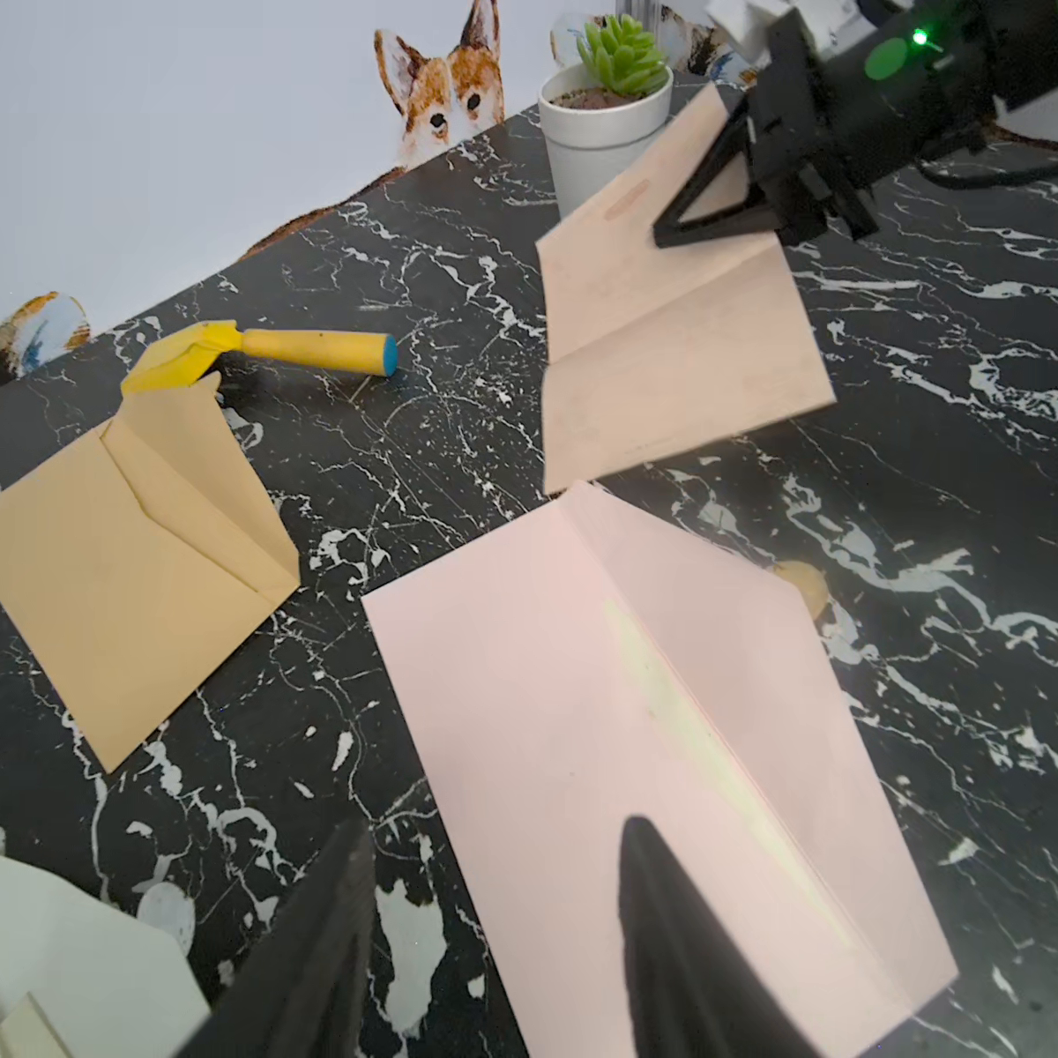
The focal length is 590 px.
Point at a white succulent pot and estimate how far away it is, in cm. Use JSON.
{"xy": [598, 129], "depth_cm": 38.5}
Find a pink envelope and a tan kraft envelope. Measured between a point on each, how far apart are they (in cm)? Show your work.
Pink envelope: pixel (584, 696), depth ≈ 24.7 cm
Tan kraft envelope: pixel (130, 587), depth ≈ 31.2 cm
Gap across the image ≈ 23.2 cm
Depth gap = 31.2 − 24.7 = 6.5 cm
Straight-line distance = √(gap across the image² + depth gap²) = √(23.2² + 6.5²) = 24.1 cm
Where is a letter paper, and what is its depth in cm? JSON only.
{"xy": [661, 365], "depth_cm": 30.5}
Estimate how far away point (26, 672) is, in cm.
29.3
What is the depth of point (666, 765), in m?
0.227
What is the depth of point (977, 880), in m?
0.195
